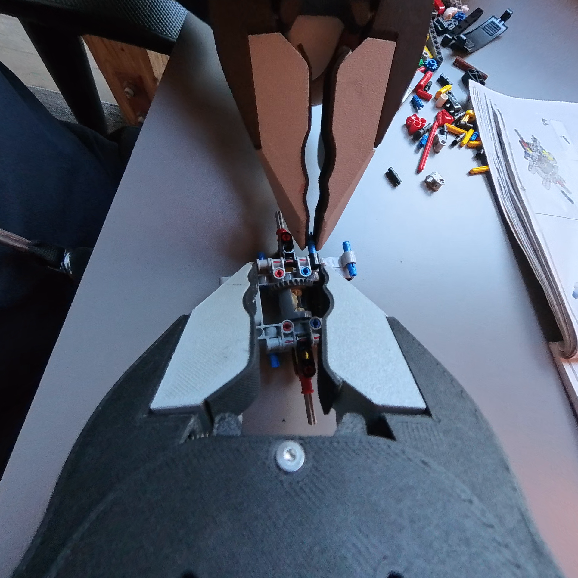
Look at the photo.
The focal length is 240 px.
Would you say the spot at pixel (543, 361) sits under 9.4 centimeters away from the camera? True or false? false
What is the depth value of the spot at pixel (84, 37)? approx. 69.7 centimeters
I need to know which of the spot at pixel (11, 416) and the spot at pixel (259, 416) is farther from the camera. the spot at pixel (11, 416)
